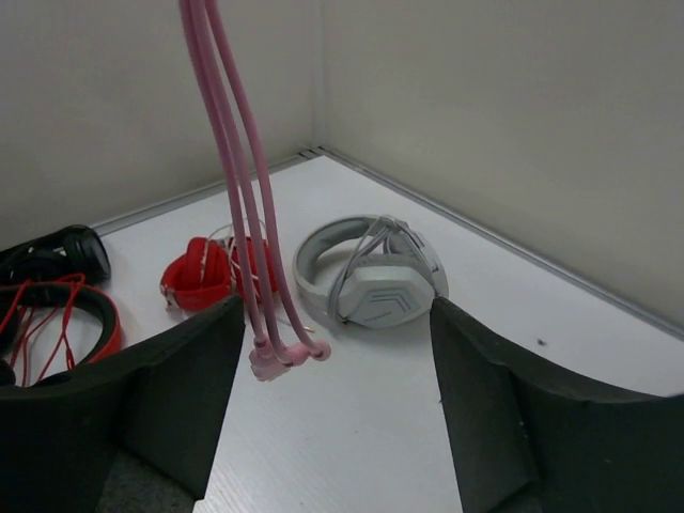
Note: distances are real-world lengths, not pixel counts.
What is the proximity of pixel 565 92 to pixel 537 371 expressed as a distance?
1.967 feet

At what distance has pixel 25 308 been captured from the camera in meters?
0.499

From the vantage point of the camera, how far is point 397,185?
0.837 m

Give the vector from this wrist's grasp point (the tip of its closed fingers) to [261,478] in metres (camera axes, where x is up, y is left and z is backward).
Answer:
(-0.187, 0.077, -0.232)

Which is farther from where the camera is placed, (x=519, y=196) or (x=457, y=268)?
(x=519, y=196)

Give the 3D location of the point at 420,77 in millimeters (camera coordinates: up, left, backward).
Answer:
(307, -121, -728)

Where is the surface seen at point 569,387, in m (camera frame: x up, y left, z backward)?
(-0.023, -0.037, -0.071)

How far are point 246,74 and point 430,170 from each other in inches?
15.50

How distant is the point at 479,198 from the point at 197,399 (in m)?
0.706

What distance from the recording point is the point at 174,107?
0.725m

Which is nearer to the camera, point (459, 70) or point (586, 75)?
point (586, 75)

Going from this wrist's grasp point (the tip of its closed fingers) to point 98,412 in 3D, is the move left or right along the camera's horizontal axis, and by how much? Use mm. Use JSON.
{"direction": "left", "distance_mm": 33}

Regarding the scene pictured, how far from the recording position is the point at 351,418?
43.4 cm

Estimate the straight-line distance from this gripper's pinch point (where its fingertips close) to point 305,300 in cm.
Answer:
42.0

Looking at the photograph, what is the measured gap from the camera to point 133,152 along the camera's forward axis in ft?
2.331

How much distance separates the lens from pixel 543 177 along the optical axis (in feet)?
2.105

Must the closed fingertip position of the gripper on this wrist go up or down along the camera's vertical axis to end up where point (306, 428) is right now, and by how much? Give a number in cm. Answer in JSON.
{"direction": "down", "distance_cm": 15.7}

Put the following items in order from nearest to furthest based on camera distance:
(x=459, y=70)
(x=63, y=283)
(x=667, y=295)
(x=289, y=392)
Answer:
1. (x=289, y=392)
2. (x=63, y=283)
3. (x=667, y=295)
4. (x=459, y=70)

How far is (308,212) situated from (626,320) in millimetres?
511

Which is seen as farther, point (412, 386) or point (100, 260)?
point (100, 260)

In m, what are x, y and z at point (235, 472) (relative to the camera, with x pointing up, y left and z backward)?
(-0.202, 0.107, -0.384)

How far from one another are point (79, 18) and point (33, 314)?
0.408 meters

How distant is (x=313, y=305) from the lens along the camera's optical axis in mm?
560

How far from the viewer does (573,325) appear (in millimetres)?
558

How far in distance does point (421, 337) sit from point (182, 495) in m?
0.453

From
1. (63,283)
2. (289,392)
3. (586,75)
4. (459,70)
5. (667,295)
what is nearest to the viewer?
(289,392)

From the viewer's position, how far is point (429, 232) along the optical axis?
71.1 cm
